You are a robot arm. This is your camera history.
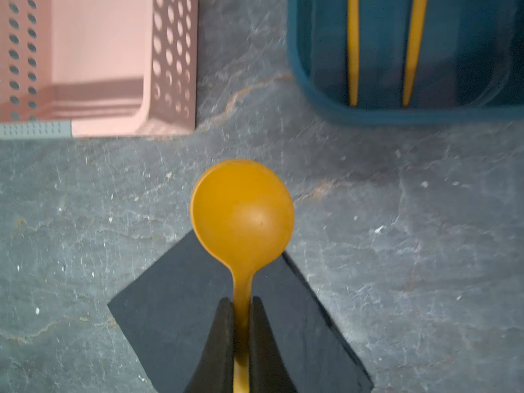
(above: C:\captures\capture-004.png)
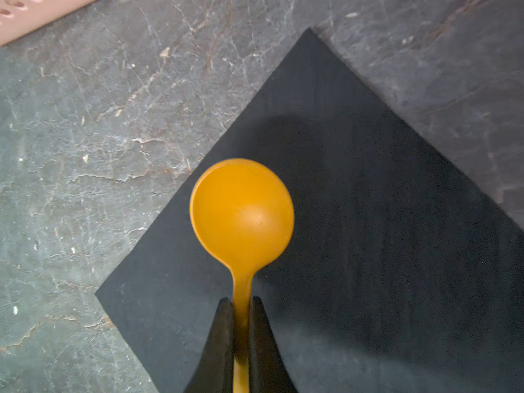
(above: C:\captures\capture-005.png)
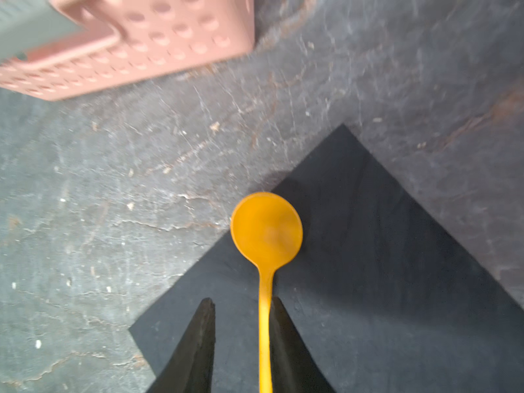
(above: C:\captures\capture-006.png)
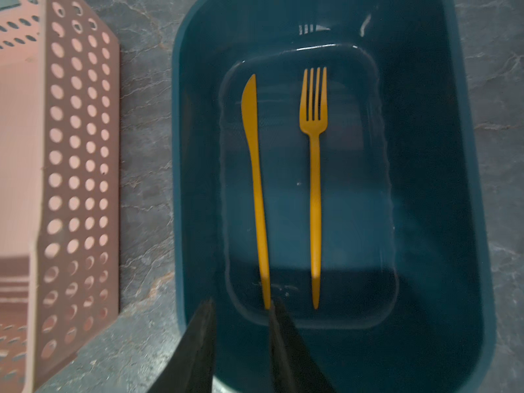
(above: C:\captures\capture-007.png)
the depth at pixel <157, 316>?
199 mm
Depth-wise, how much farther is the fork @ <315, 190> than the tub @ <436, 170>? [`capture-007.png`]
46 mm
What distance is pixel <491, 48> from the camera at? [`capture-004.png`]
169 mm
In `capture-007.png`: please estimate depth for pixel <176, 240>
132 mm
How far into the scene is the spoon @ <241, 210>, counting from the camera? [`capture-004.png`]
82 mm
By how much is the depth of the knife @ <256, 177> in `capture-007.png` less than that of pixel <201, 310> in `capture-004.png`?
32 mm
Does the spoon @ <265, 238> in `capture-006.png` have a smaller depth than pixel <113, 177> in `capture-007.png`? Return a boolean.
True
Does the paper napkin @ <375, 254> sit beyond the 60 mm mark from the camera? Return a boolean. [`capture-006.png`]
True
